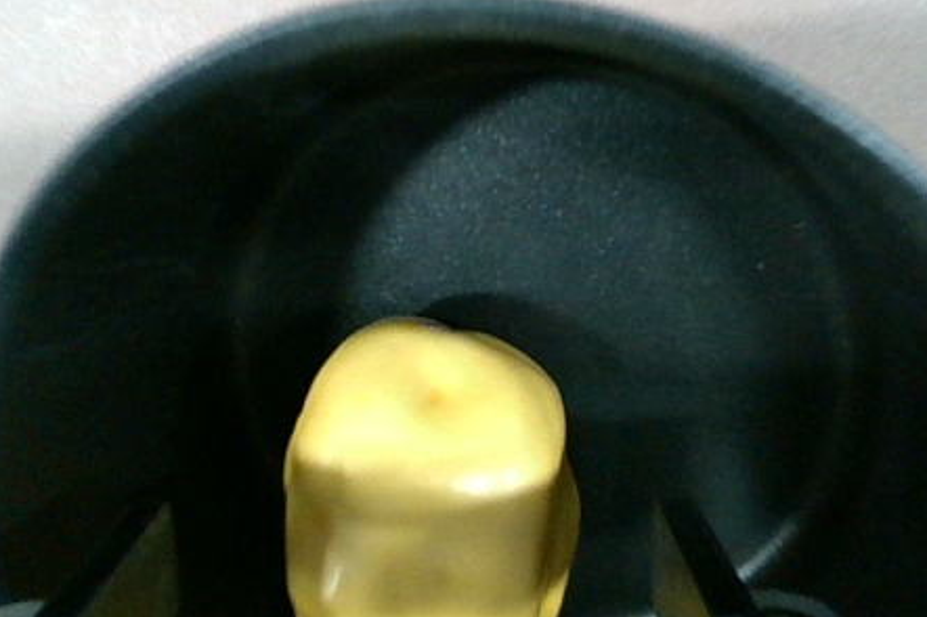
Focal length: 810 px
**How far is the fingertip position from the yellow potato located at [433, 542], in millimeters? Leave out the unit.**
17

